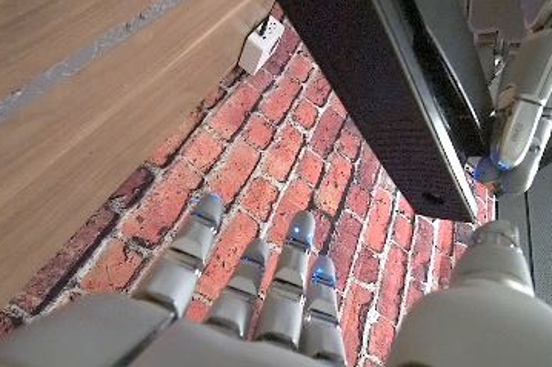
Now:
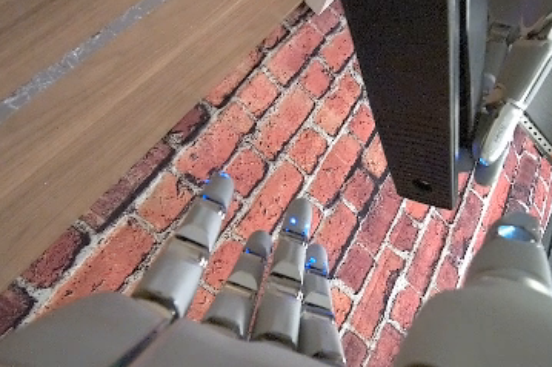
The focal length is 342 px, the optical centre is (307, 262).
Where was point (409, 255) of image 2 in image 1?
[376, 287]
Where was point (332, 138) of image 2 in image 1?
[283, 184]
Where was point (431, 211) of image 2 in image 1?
[388, 241]
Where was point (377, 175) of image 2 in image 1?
[332, 214]
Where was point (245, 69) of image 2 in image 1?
[186, 129]
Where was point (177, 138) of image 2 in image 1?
[120, 203]
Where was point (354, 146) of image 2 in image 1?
[305, 189]
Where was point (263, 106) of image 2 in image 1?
[209, 162]
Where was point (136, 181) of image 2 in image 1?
[76, 252]
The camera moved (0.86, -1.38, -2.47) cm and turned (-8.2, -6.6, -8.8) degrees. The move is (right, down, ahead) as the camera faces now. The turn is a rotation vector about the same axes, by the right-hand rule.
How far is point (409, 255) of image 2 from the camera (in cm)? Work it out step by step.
Same point in image 1: (376, 287)
Lens distortion: small
Without the rotation = (376, 287) rotated by (8.2, 6.6, 8.8) degrees = (417, 252)
Disparity in x = 417 - 409 = 8 px, too small to triangulate
Estimated depth: about 75.6 cm
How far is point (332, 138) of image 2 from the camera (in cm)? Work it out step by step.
Same point in image 1: (283, 184)
Lens distortion: small, but non-square pixels can throw off triangulation
Estimated depth: about 74.1 cm
